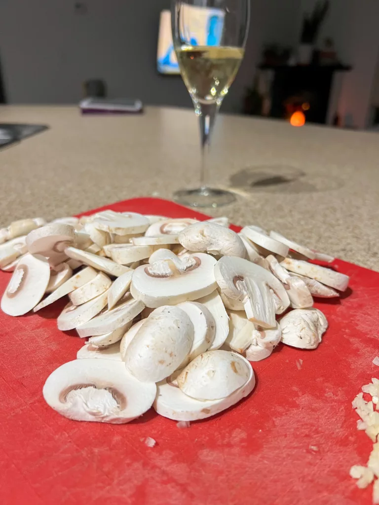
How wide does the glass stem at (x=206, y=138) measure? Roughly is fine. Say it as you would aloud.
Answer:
One centimetre.
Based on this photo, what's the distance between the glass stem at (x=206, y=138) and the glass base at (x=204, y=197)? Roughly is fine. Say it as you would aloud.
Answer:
Five centimetres.
